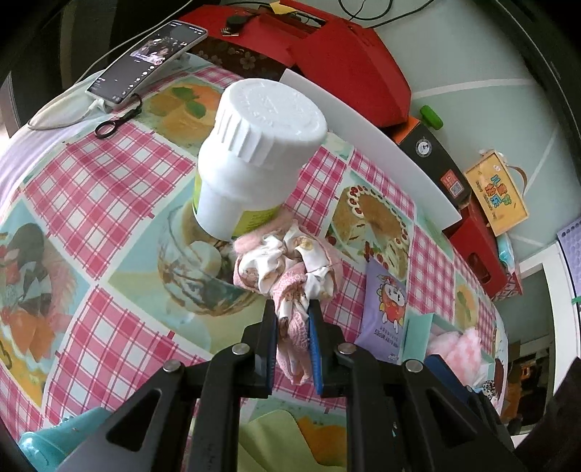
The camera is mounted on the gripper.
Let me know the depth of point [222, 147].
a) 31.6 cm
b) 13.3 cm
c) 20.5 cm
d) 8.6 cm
d
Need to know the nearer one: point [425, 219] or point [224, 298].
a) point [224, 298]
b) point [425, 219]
a
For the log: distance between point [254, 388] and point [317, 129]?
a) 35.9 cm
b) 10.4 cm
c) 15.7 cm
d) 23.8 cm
b
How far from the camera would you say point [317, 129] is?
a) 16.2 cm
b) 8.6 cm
b
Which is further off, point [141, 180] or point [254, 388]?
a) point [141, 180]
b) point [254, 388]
a
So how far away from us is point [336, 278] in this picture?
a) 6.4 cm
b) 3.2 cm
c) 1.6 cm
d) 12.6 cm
d
